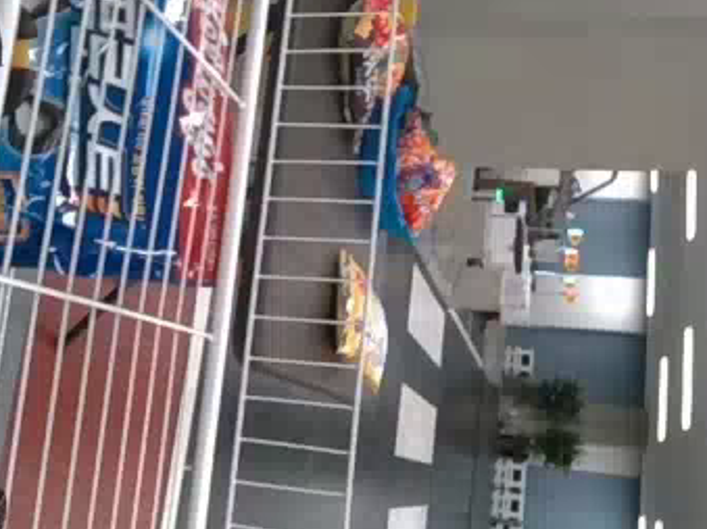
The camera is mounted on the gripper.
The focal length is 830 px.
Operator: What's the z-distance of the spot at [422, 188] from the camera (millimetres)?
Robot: 1630 mm
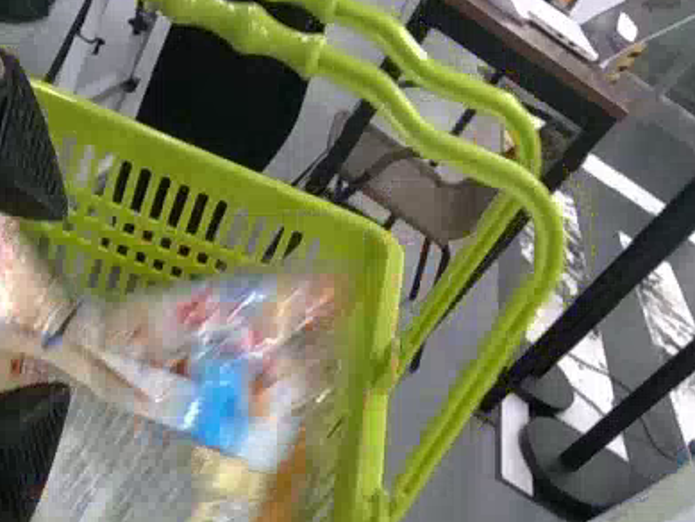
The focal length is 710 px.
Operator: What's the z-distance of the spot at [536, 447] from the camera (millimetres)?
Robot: 2074 mm
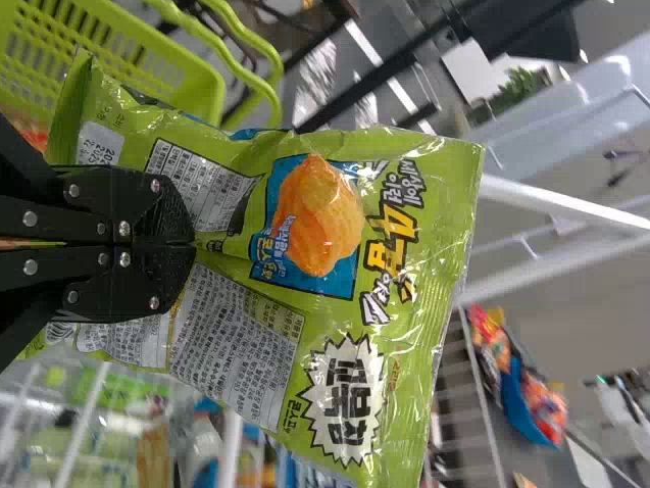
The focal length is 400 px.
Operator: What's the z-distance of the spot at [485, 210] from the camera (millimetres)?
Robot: 1950 mm
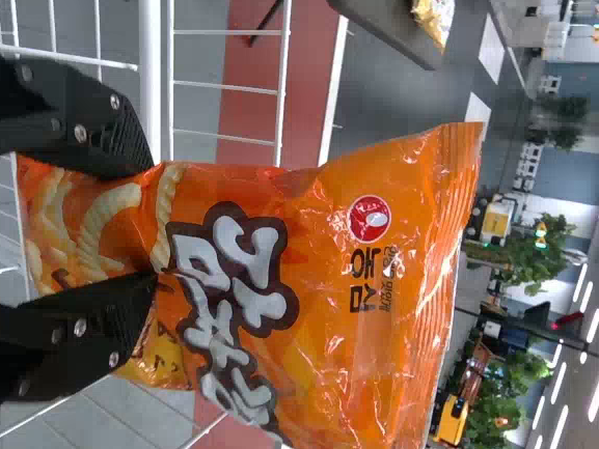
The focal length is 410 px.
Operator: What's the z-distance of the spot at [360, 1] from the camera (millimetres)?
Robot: 798 mm
